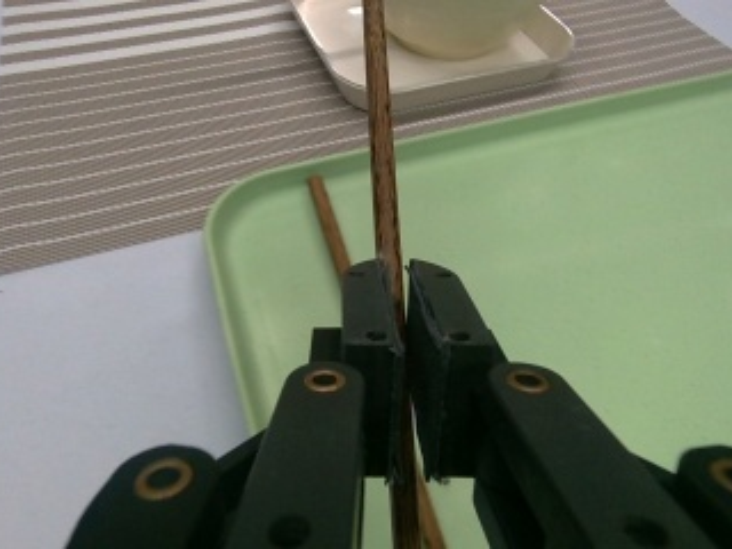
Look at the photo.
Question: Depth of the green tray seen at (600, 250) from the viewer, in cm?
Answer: 22.2

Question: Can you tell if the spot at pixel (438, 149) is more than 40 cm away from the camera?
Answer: No

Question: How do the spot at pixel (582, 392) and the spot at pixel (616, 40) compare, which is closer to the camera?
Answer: spot at pixel (582, 392)

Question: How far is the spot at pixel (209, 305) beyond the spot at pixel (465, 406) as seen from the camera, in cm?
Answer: 12.0

